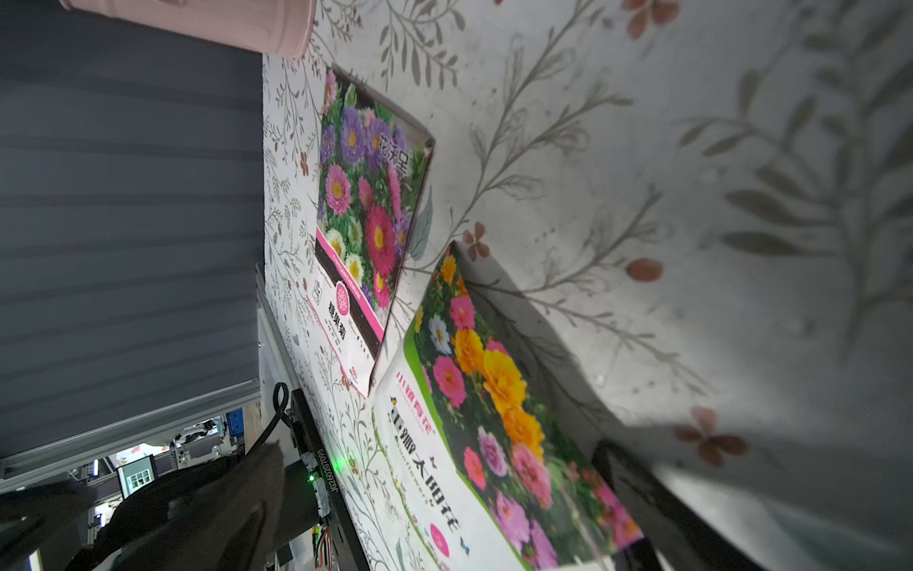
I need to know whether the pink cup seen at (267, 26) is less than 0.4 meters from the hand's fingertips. yes
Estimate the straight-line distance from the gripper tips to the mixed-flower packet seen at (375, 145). 0.138 meters
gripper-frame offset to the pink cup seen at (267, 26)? left by 0.109 meters, up by 0.130 meters, forward by 0.177 meters
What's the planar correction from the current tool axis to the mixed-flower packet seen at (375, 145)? left by 0.035 meters, up by 0.072 meters
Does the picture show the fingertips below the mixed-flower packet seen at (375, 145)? yes
